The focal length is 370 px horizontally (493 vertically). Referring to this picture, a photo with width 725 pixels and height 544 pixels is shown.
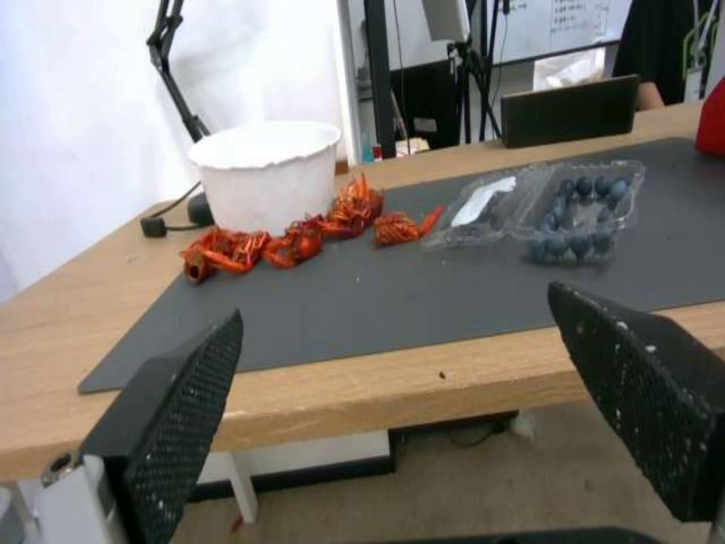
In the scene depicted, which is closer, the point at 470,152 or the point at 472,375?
the point at 472,375

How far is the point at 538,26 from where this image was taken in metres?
2.352

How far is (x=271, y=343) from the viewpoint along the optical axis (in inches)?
12.86

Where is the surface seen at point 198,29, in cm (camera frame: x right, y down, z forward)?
(-34.3, -39.4, 77.6)

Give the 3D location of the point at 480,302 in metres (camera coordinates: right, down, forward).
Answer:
(0.104, 0.017, 0.323)

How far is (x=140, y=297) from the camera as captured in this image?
0.461 m

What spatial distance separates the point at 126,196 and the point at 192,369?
97.0cm

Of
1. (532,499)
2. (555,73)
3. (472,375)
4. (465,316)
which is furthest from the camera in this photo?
(532,499)

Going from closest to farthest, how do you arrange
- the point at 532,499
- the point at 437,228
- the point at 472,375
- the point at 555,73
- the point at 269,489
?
the point at 472,375, the point at 437,228, the point at 555,73, the point at 532,499, the point at 269,489

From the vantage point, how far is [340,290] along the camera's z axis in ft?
1.255

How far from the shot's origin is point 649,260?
0.331m

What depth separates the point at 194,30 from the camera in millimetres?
777

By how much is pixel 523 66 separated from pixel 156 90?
2.429 m

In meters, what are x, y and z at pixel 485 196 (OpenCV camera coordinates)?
(0.148, -0.071, 0.437)

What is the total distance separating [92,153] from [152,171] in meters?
0.138

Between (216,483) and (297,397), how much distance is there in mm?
1041

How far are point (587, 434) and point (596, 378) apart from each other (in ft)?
4.289

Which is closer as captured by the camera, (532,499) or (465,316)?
(465,316)

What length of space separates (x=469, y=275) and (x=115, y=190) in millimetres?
884

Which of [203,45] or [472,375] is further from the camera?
[203,45]

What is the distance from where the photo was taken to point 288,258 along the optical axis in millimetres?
443

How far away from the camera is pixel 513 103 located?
717 millimetres

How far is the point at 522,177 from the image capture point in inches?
18.41
